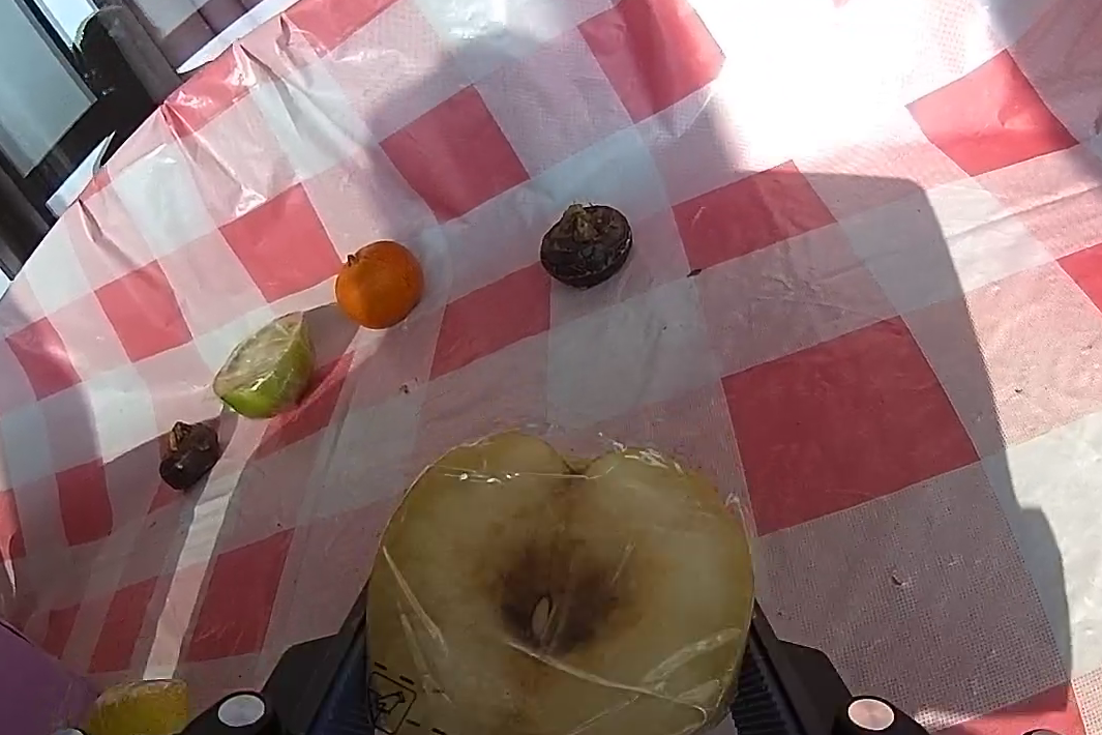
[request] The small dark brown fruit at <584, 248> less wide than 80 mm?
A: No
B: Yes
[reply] B
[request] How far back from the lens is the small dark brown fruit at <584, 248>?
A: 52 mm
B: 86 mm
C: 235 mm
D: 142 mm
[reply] C
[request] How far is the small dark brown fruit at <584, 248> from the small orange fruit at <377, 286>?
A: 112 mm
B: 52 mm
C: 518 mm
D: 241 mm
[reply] A
